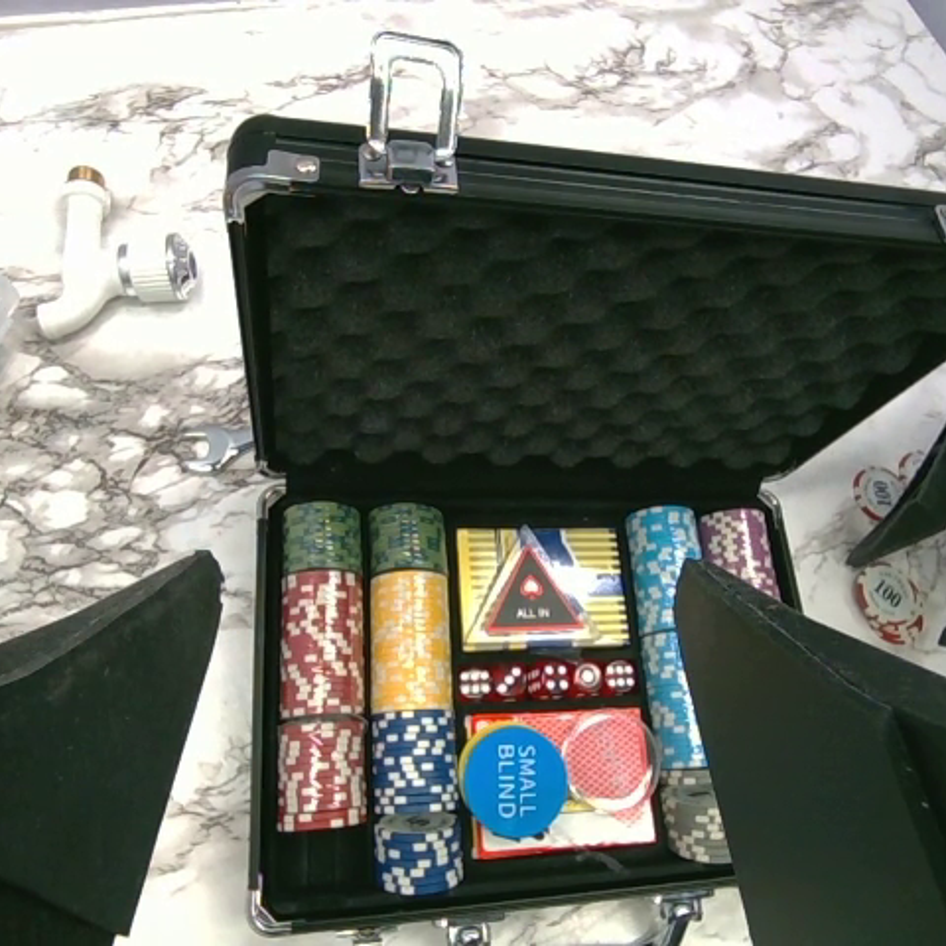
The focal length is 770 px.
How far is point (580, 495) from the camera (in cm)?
42.2
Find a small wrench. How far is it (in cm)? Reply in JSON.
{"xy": [225, 444], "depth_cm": 43.3}
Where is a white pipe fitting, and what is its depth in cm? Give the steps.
Pixel: (154, 270)
Opposite edges: (63, 252), (196, 280)
Size in pixels = √((196 - 63)² + (280 - 252)²) = 136 px
True size ≈ 7.5 cm
Depth = focal length × true size / size in pixels = 770 × 7.5 / 136 = 42.5 cm
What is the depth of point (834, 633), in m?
0.103
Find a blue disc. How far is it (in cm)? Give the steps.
Pixel: (515, 769)
Opposite edges: (476, 743), (553, 819)
Size in pixels = √((553 - 476)² + (819 - 743)²) = 108 px
True size ≈ 5.0 cm
Depth = focal length × true size / size in pixels = 770 × 5.0 / 108 = 35.6 cm
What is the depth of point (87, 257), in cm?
43.7
